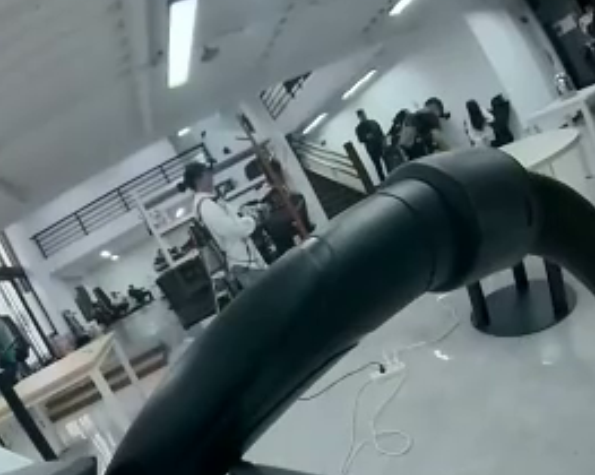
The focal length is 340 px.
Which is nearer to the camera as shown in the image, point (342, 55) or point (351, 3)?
point (351, 3)

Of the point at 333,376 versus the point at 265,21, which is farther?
the point at 265,21

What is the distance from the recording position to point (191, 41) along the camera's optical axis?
254.9 cm

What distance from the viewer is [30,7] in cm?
154.5

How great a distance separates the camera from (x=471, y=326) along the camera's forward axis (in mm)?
1891

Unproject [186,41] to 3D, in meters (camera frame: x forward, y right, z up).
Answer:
(2.505, -0.754, 1.572)

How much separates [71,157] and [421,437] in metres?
4.273

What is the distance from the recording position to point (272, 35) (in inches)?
157.88

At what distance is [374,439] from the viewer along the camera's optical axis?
1330 millimetres

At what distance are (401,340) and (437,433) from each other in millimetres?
859

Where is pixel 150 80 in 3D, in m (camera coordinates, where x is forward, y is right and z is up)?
(3.027, -1.293, 1.573)

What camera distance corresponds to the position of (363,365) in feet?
6.484

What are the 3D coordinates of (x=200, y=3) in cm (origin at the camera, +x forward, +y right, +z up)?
(269.2, -67.2, 204.4)

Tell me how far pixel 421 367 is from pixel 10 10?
3.057 meters

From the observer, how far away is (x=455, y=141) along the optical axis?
619.6 centimetres

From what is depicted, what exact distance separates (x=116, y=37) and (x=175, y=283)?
7.298 ft

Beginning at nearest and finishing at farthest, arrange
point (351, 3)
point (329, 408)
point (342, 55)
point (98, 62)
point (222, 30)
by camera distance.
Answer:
point (329, 408) < point (98, 62) < point (222, 30) < point (351, 3) < point (342, 55)

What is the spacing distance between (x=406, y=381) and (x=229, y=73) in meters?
4.144

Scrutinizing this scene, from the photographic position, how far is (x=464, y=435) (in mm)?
1169

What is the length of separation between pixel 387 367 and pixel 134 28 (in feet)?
9.174

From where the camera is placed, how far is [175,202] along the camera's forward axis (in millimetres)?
4067

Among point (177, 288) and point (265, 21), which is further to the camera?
point (265, 21)

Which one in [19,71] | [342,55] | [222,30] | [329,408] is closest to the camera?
[329,408]
